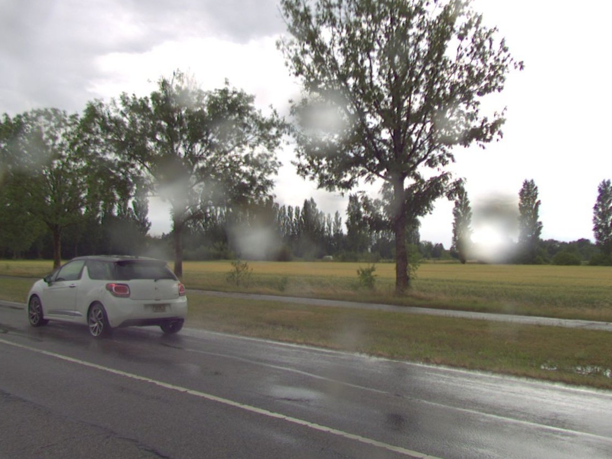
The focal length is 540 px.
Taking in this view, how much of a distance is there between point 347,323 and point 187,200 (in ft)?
77.1

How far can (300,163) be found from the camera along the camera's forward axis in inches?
722

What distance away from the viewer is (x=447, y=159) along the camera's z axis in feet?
65.7

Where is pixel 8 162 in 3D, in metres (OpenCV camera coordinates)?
(-21.72, -4.72, 39.28)

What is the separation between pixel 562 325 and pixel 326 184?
34.6ft

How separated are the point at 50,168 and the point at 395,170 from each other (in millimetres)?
27371

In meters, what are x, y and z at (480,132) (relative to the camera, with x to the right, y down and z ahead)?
(5.80, -3.11, 18.00)

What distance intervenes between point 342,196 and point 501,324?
9.01 metres

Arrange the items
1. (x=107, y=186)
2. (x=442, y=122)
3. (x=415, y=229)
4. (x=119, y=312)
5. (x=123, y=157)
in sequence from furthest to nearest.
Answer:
(x=123, y=157) → (x=107, y=186) → (x=415, y=229) → (x=442, y=122) → (x=119, y=312)

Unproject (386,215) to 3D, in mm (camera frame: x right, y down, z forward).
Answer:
(3037, -494, 20547)

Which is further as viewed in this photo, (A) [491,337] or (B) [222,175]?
(B) [222,175]

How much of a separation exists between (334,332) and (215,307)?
3419 millimetres

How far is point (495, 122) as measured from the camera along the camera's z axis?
18.3m

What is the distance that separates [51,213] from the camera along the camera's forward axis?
1376 inches

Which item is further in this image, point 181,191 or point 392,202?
point 181,191

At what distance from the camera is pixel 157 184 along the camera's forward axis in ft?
93.7

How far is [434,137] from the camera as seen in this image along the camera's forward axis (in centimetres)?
1873

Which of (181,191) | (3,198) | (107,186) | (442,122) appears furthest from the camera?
(3,198)

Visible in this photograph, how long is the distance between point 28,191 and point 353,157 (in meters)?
31.9

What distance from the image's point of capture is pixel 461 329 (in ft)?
38.4

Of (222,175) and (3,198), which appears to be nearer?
(222,175)

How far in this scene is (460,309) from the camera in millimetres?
16756

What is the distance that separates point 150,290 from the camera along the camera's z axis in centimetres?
852
